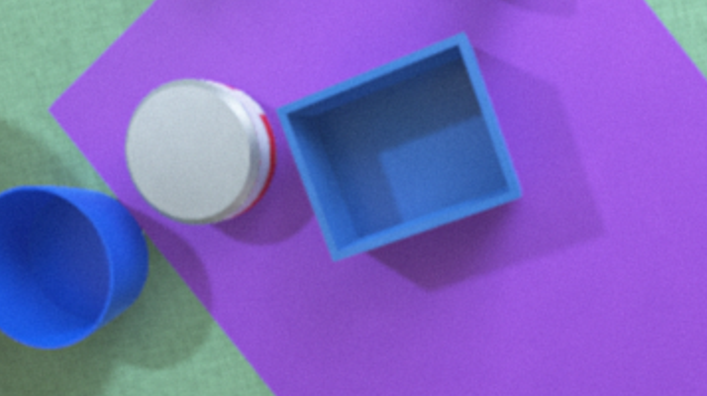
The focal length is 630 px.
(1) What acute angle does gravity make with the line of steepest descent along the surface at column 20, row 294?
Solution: 8 deg
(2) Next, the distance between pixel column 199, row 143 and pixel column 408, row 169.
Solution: 12.3 centimeters
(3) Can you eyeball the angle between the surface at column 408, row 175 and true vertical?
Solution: 90 deg
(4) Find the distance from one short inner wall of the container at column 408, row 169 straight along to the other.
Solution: 9.9 centimeters
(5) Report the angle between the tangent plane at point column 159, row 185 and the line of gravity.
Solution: 90 deg
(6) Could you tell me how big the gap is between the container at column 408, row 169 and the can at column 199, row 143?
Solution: 2.2 centimeters
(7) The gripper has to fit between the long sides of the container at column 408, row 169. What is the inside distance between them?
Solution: 7.9 centimeters
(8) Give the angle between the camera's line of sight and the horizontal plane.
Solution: 74 deg
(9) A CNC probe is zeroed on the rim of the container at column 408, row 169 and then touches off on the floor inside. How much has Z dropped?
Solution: 4.4 centimeters
